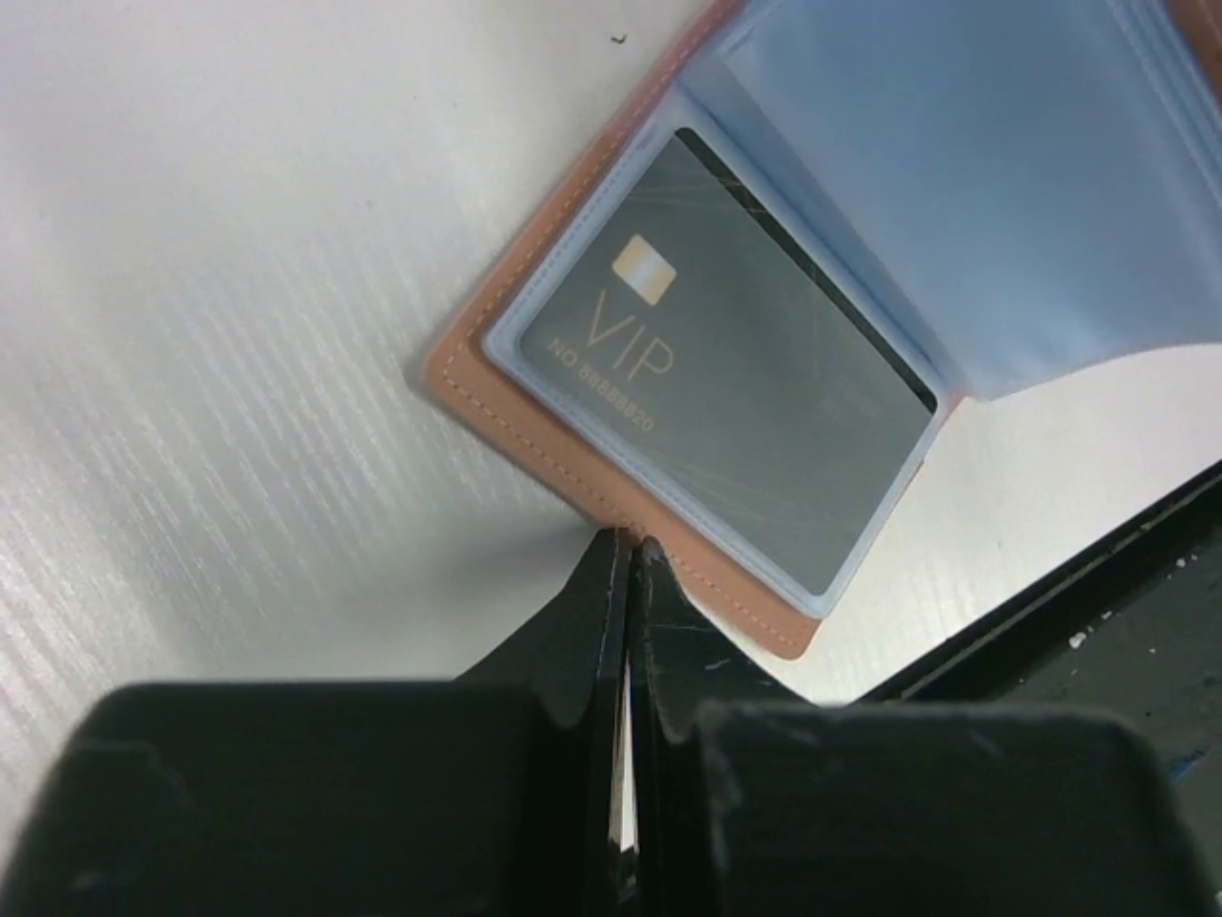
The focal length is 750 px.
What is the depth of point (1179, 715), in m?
0.226
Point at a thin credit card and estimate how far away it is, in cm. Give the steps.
Position in the image: (697, 342)
Edge pixels: (649, 488), (822, 271)
Size in pixels = sqrt((822 - 649)**2 + (488 - 271)**2) = 278 px
Physical size ~ 5.6 cm
Depth = focal length * physical size / size in pixels = 750 * 5.6 / 278 = 15.1 cm
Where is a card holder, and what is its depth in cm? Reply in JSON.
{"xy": [982, 180], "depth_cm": 13.0}
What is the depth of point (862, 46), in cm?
12.3
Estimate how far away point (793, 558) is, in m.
0.158
